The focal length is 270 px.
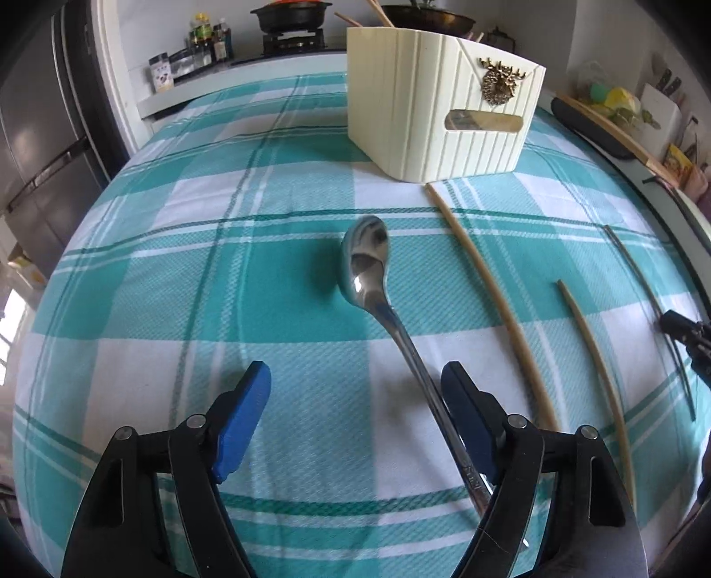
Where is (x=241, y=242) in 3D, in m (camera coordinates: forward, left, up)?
(0.170, 0.074, 0.035)

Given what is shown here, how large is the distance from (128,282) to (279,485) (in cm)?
17.2

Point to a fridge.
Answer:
(40, 133)

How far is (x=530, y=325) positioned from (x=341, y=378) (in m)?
0.110

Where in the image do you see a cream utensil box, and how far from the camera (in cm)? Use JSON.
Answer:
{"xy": [439, 102], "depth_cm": 14.9}

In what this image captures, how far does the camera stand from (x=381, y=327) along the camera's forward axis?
136 millimetres

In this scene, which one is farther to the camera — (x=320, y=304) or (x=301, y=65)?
(x=301, y=65)

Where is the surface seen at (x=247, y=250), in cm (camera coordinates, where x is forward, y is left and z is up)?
(16.6, 6.8, 2.9)

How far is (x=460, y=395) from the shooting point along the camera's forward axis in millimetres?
92

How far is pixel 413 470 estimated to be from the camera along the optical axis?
9.6cm

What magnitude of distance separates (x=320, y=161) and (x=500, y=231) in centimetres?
16.6

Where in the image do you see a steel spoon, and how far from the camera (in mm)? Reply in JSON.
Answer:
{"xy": [367, 260], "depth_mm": 137}

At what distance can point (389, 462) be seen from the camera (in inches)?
3.89

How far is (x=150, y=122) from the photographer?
46.6 cm

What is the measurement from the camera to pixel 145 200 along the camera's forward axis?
0.690 ft

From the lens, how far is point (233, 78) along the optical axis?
437 mm

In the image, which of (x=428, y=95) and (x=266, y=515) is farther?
(x=428, y=95)

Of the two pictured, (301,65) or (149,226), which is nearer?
(149,226)

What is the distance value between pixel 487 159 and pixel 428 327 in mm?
180

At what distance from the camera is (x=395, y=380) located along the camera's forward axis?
0.120 meters
